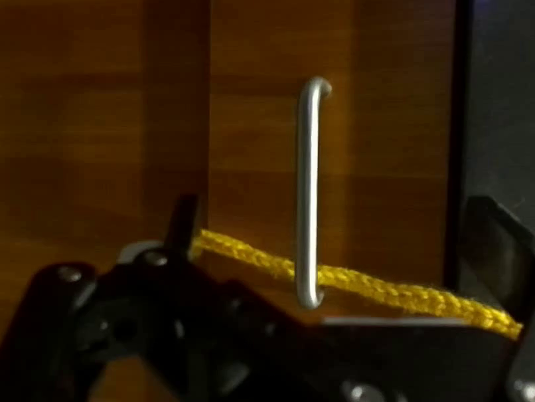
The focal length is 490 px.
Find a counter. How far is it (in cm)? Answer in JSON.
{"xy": [526, 90], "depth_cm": 19.2}
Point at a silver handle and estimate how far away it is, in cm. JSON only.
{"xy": [309, 189], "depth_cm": 20.8}
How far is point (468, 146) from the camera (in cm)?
20.1
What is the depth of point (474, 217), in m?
0.154
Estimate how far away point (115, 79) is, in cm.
26.9
